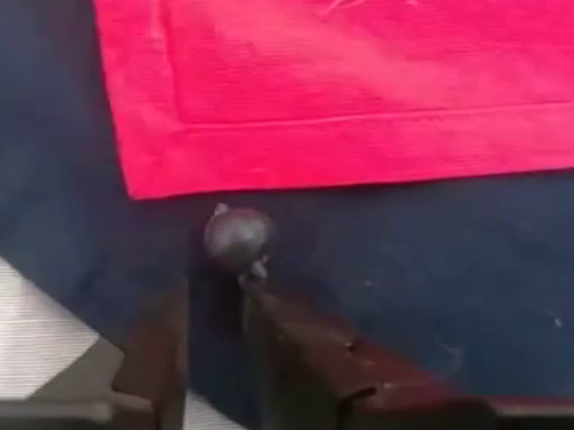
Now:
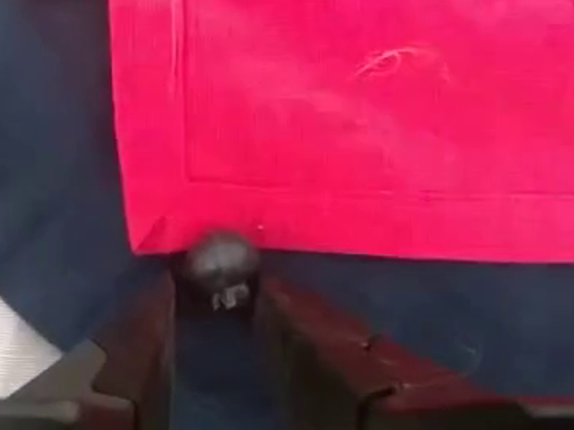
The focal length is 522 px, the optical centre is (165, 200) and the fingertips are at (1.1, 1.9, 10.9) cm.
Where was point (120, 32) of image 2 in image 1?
out of view
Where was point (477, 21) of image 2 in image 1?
out of view
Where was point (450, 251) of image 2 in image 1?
[444, 170]
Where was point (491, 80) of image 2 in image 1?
[460, 0]
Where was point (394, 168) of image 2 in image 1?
[377, 94]
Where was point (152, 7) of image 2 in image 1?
out of view
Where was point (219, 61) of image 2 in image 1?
[200, 7]
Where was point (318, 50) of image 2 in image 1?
out of view
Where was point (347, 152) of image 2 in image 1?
[332, 83]
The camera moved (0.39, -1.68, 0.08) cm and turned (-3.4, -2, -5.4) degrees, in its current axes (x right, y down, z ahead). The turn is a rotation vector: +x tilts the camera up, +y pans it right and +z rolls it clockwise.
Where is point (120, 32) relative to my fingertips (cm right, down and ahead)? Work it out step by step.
Match in image 1: out of view, so can't triangulate
Estimated depth ≈ 9.8 cm
Right of the camera = (x - centre x) × depth / focal length = (120 - 165) × 9.8 / 522 = -0.8 cm
Down from the camera = (y - centre y) × depth / focal length = (32 - 200) × 9.8 / 522 = -3.2 cm
From the fingertips = (right, down, depth) - fingertips = (-0.8, -3.2, 9.8) - (1.1, 1.9, 10.9) = (-1.9, -5.1, -1.1) cm
Between the fingers? no
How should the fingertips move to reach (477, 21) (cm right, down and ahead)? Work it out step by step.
Match in image 1: out of view, so can't triangulate
Estimated depth ≈ 9.7 cm
Right of the camera = (x - centre x) × depth / focal length = (477 - 165) × 9.7 / 522 = 5.8 cm
Down from the camera = (y - centre y) × depth / focal length = (21 - 200) × 9.7 / 522 = -3.3 cm
From the fingertips = (right, down, depth) - fingertips = (5.8, -3.3, 9.7) - (1.1, 1.9, 10.9) = (4.7, -5.2, -1.2) cm
Between the fingers? no
